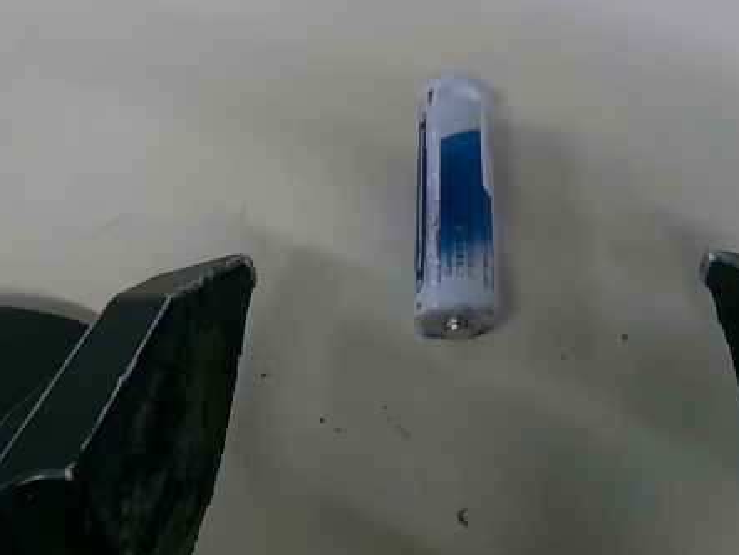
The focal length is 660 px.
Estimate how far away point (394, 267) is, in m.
0.12
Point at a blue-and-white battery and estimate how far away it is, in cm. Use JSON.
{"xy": [456, 290], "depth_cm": 10.3}
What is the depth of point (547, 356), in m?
0.11
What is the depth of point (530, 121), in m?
0.13
